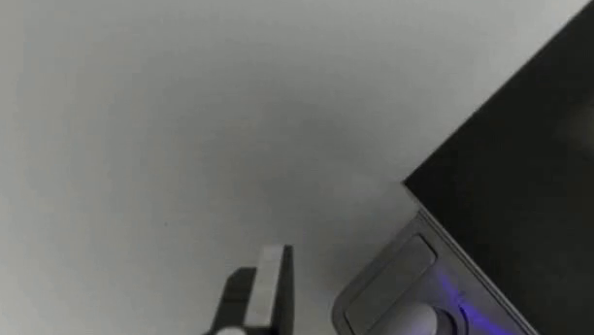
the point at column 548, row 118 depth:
31 cm
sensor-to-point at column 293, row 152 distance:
34 cm
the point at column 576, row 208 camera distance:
27 cm
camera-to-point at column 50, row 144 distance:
31 cm
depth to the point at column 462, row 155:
34 cm
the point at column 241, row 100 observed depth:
32 cm
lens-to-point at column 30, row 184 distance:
31 cm
